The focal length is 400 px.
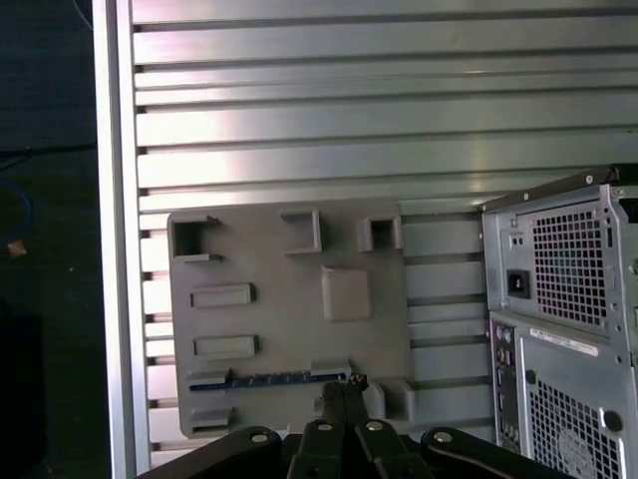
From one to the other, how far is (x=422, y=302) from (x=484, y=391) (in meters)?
0.103

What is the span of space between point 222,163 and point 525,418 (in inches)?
13.44

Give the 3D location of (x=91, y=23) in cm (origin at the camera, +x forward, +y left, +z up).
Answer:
(120.6, 70.0, 68.4)

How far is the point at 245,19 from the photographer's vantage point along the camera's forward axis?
14.94 inches

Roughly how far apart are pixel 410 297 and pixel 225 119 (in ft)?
0.803

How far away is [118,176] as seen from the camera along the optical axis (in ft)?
1.226

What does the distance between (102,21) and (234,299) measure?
11.64 inches

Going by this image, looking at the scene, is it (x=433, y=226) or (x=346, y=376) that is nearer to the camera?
(x=346, y=376)

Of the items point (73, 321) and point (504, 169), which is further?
point (73, 321)

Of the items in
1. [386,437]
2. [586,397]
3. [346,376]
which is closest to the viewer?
[386,437]

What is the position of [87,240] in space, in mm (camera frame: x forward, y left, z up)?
(1160, 682, 11)

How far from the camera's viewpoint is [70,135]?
3.899 ft

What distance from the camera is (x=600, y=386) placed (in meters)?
0.231

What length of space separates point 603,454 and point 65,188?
1.345m

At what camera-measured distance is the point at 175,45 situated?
37.7cm

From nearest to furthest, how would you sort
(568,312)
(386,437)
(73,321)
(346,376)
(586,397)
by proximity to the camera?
(386,437), (586,397), (568,312), (346,376), (73,321)

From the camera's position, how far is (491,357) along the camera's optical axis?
376mm

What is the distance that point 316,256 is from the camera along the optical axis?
14.47 inches

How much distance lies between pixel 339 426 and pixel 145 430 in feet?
1.060

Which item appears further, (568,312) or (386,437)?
(568,312)

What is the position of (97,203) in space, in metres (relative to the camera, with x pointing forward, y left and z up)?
(1.160, 0.652, 0.123)

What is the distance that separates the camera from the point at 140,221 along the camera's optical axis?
0.372 m

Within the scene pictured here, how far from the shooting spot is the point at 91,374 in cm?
114.0
